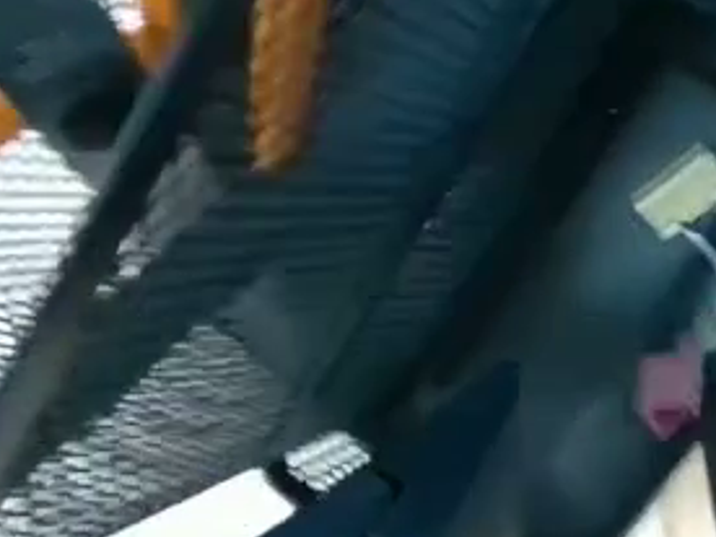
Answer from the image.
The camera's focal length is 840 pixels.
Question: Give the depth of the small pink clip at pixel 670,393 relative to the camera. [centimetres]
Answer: 13.8 cm

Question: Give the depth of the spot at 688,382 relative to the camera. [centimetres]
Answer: 13.7 cm

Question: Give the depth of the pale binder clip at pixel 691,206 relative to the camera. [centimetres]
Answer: 13.5 cm

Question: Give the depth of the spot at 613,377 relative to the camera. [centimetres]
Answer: 14.6 cm

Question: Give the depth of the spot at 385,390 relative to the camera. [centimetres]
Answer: 16.4 cm

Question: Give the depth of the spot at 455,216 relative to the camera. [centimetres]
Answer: 15.2 cm

